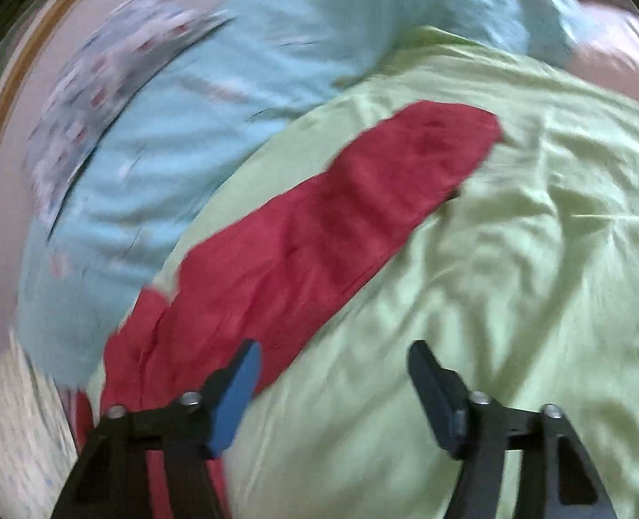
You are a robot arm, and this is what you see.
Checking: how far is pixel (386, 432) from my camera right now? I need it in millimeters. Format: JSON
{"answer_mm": 121}
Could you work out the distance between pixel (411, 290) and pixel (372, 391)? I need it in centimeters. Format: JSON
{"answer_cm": 6.7}
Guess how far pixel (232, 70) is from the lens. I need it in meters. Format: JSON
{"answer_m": 0.373}
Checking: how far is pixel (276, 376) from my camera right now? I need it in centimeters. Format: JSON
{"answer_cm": 19.2}
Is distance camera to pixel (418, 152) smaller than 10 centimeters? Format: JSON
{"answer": false}
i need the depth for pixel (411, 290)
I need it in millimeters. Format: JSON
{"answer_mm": 166}
